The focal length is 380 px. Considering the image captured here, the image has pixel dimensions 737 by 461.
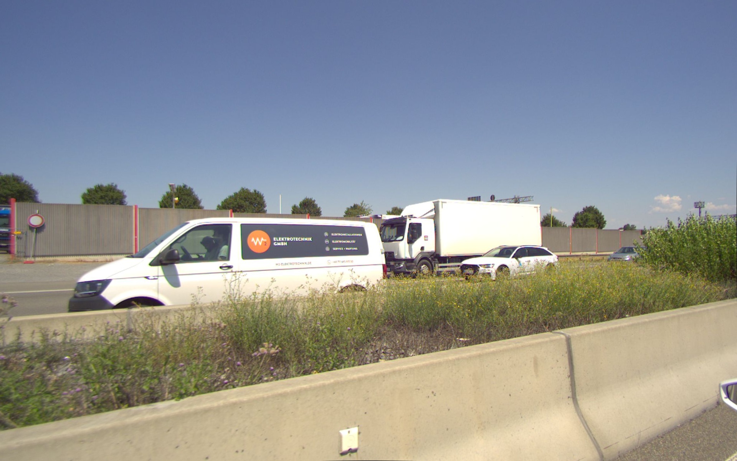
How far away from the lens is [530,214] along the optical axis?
68.6ft

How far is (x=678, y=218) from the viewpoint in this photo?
29.8 ft

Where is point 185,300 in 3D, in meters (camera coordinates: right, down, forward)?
(-2.83, 0.98, 5.75)

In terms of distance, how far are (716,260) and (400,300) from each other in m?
8.22

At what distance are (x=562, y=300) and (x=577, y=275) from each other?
0.65m

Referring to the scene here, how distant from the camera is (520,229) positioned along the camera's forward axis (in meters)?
20.4

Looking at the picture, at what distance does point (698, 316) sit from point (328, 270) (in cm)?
506

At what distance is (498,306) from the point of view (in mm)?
3927

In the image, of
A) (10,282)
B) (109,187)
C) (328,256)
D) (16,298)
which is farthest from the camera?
(109,187)

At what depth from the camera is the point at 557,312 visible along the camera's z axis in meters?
4.04

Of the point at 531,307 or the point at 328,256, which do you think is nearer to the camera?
the point at 531,307

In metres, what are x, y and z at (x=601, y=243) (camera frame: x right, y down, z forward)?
(32.34, 1.36, 53.16)

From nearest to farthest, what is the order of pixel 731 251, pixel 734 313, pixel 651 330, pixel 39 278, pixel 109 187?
1. pixel 651 330
2. pixel 734 313
3. pixel 731 251
4. pixel 39 278
5. pixel 109 187

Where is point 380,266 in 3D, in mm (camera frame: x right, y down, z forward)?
(180, 628, 7365)

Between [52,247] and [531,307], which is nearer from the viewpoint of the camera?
[531,307]

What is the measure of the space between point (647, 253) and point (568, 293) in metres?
7.17

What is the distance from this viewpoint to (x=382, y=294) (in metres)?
3.75

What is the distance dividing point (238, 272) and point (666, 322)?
5468 mm

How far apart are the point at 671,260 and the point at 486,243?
10.6 m

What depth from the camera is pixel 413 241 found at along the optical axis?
798cm

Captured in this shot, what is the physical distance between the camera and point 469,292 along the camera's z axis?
4255 mm

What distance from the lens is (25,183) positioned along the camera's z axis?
196ft

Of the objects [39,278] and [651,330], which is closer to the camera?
[651,330]
